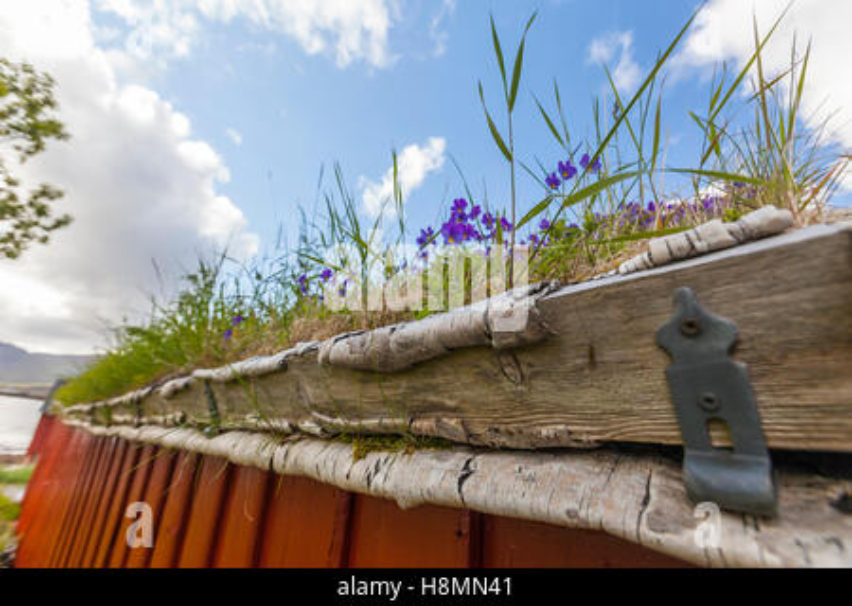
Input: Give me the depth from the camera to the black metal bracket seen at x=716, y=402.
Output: 0.333 metres
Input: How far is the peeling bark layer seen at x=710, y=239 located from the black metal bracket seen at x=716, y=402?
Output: 0.125 metres
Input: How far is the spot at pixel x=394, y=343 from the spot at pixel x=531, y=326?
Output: 0.164 metres
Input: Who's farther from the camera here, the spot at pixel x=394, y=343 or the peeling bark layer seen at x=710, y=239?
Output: The spot at pixel x=394, y=343
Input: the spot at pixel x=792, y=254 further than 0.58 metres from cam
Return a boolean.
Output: False
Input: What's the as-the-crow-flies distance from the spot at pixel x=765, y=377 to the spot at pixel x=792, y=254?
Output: 0.088 metres
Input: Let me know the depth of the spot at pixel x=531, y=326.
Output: 0.398 metres
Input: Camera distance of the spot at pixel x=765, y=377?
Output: 0.323 metres
